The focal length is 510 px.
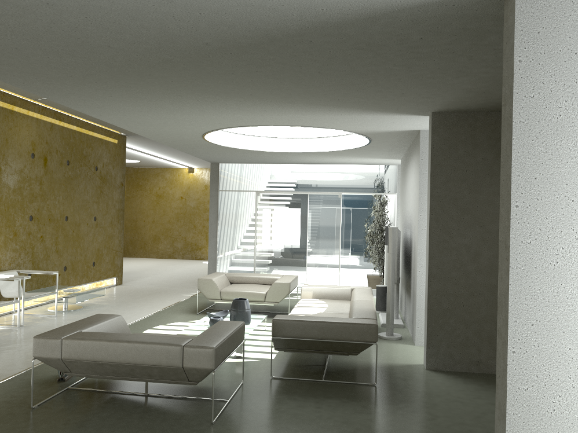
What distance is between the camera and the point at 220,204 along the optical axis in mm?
10877

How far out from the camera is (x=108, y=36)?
3337 mm

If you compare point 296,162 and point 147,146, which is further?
point 147,146

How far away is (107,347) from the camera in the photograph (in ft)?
12.8

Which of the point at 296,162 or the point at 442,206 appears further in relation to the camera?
the point at 296,162

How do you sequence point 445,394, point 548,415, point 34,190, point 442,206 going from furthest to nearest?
point 34,190 > point 442,206 > point 445,394 > point 548,415

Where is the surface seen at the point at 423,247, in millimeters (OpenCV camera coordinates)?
(1673, 387, 6419)

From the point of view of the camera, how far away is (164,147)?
13.2m

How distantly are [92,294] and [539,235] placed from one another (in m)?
7.39

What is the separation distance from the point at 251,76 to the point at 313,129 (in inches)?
160

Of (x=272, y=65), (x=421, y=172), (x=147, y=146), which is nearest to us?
(x=272, y=65)

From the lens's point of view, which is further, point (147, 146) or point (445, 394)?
point (147, 146)

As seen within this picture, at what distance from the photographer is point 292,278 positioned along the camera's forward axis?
27.4 ft

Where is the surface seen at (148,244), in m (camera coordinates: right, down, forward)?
(-5.09, 1.02, 18.59)

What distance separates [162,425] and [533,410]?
2552 mm

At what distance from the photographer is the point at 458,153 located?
17.6ft

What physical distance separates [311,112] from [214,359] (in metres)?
2.91

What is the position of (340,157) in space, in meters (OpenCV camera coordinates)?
(0.95, -1.09, 9.49)

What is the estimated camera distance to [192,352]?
151 inches

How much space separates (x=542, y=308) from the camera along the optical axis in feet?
8.04

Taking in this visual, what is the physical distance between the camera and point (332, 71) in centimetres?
401

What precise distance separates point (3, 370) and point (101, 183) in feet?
19.4

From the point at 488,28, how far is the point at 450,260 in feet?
9.34
